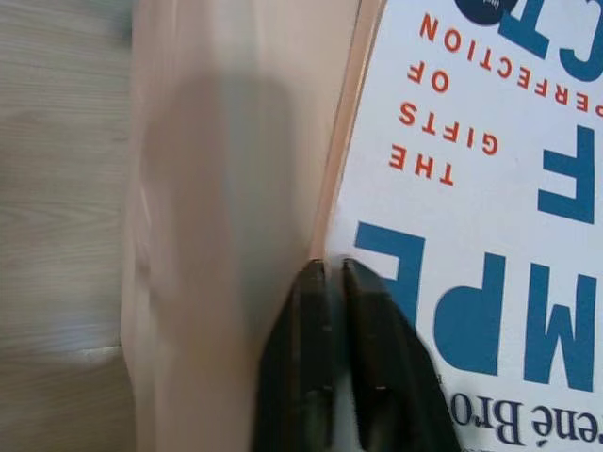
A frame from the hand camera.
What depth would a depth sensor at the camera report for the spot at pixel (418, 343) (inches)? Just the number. 3.0
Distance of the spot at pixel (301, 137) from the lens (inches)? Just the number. 4.4
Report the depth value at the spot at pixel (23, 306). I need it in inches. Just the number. 17.7
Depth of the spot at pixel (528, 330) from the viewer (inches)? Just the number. 4.6
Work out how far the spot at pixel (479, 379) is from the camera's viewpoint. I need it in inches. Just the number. 4.3
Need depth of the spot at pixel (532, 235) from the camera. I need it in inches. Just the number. 4.9
